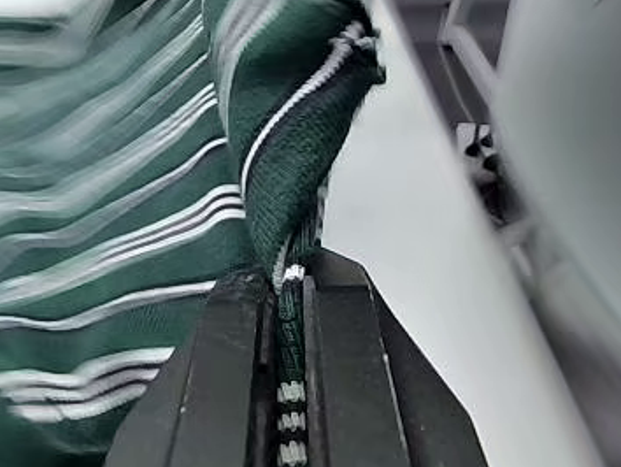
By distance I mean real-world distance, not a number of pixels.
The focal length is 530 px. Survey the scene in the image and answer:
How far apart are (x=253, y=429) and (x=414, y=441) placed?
0.018 metres

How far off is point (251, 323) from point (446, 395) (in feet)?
0.084

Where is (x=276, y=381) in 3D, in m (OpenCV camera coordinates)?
(-0.005, 0.020, 0.070)

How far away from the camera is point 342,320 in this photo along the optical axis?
0.070 metres

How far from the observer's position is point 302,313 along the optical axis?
0.075 meters

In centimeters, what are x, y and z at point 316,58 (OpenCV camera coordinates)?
(0.1, -2.6, 8.1)

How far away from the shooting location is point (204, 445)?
56mm

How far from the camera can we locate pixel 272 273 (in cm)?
8.0

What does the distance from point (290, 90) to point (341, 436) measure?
5.1 cm

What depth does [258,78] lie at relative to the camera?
84 millimetres

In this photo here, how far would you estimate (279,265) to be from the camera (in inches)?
3.18

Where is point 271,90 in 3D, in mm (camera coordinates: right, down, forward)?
(-6, -22, 83)

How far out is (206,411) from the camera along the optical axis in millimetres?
59

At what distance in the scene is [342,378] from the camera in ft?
0.205

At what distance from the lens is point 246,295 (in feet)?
0.245
